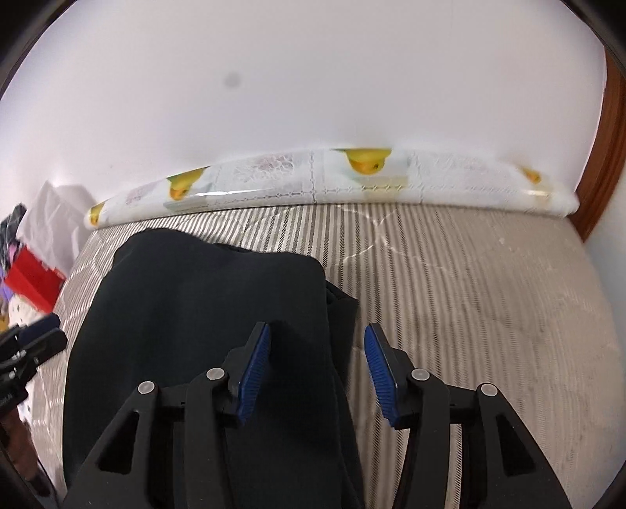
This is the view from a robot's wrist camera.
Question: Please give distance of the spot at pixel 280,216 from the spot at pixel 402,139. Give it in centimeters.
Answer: 17.2 cm.

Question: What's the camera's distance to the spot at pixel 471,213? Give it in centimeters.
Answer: 24.6 cm.

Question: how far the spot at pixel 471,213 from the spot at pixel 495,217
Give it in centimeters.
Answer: 3.7 cm.

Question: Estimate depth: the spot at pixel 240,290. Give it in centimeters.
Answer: 14.9 cm.

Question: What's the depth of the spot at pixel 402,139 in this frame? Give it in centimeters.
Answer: 24.9 cm.

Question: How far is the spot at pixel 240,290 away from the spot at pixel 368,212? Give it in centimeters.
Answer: 17.3 cm.

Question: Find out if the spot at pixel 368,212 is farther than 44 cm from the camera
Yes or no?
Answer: No.

